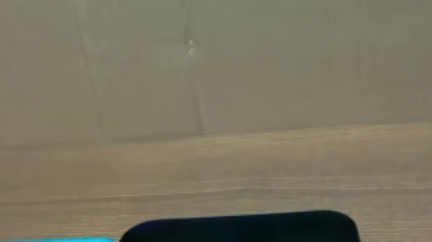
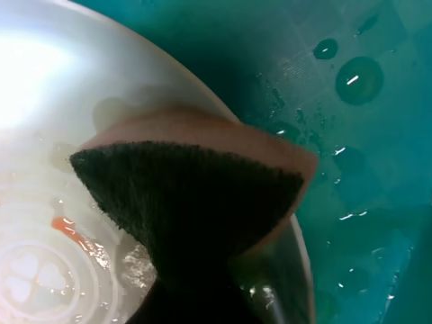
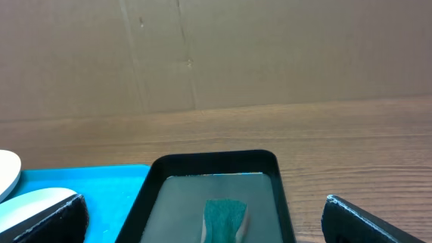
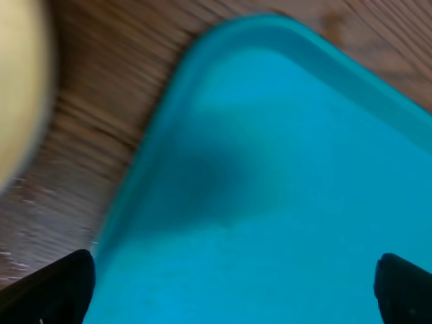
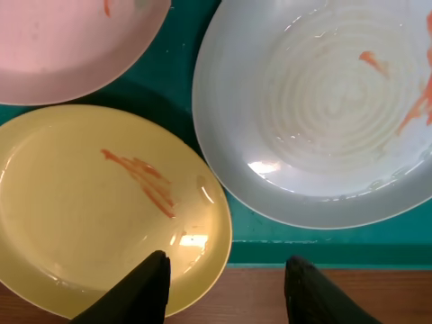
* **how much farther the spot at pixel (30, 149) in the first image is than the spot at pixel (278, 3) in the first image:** 130 mm
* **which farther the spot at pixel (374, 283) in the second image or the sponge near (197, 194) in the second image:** the spot at pixel (374, 283) in the second image
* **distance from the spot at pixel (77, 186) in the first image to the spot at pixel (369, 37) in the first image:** 403 mm
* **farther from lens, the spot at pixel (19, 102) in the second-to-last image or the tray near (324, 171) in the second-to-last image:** the tray near (324, 171) in the second-to-last image
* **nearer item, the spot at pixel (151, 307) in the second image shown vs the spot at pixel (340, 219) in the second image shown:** the spot at pixel (151, 307) in the second image shown
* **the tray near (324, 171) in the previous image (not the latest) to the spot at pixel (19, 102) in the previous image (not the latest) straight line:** 176 mm
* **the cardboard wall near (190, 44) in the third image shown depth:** 587 mm
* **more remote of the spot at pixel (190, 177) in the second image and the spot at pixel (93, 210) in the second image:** the spot at pixel (93, 210) in the second image
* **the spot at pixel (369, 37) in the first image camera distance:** 578 mm
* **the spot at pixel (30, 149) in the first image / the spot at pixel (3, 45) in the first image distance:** 159 mm
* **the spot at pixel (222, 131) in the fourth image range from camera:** 172 mm
